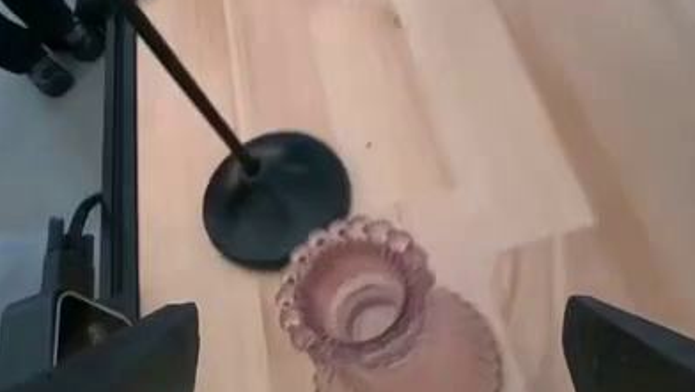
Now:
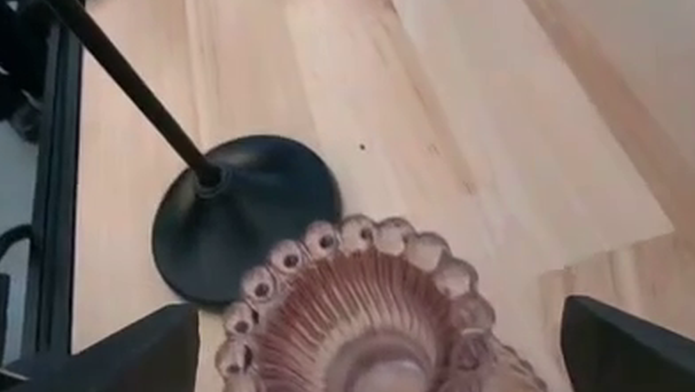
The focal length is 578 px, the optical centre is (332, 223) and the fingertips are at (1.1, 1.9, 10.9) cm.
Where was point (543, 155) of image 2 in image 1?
[508, 160]
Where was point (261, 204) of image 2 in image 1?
[291, 189]
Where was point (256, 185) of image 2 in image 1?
[287, 174]
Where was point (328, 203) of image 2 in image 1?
[341, 190]
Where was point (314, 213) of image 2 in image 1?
[331, 198]
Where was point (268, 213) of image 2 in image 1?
[297, 197]
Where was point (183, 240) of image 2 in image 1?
[230, 213]
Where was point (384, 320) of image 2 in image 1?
[373, 280]
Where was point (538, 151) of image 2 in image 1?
[504, 157]
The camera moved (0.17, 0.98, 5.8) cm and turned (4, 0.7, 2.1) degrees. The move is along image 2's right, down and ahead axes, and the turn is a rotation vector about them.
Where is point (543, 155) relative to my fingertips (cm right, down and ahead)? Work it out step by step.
Same point in image 1: (508, 160)
Lens distortion: small
Corrected for the turn = (508, 160) rotated by (-4, -0.7, -2.1) degrees = (498, 195)
Parallax in x = 498 - 543 = -45 px
Pixels from centre = 498 - 332 = 166 px
Depth = (focal length × move right - pixels from centre × move ahead) / parallax = (578 × 0.17 - 166 × 5.8) / (-45) = (98.26 - 962.8) / (-45) = -864.54 / (-45) = 19.2 cm
Right of the camera = (x - centre x) × depth / focal length = (543 - 332) × 19.2 / 578 = 7.0 cm
Down from the camera = (y - centre y) × depth / focal length = (155 - 223) × 19.2 / 578 = -2.3 cm
From the fingertips = (right, down, depth) - fingertips = (7.0, -2.3, 19.2) - (1.1, 1.9, 10.9) = (5.9, -4.2, 8.3) cm
Between the fingers? no
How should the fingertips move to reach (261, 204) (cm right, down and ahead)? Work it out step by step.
Same point in image 1: (291, 189)
Lens distortion: small
Corrected for the turn = (291, 189) rotated by (-4, -0.7, -2.1) degrees = (283, 231)
Parallax in y = 231 - 204 = 27 px
Pixels from centre = 231 - 223 = 8 px
Depth = (focal length × move down - pixels from centre × move ahead) / parallax = (578 × 0.98 - 8 × 5.8) / 27 = (566.44 - 46.4) / 27 = 520.04 / 27 = 19.3 cm
Right of the camera = (x - centre x) × depth / focal length = (261 - 332) × 19.3 / 578 = -2.4 cm
Down from the camera = (y - centre y) × depth / focal length = (204 - 223) × 19.3 / 578 = -0.6 cm
From the fingertips = (right, down, depth) - fingertips = (-2.4, -0.6, 19.3) - (1.1, 1.9, 10.9) = (-3.5, -2.5, 8.4) cm
Between the fingers? no
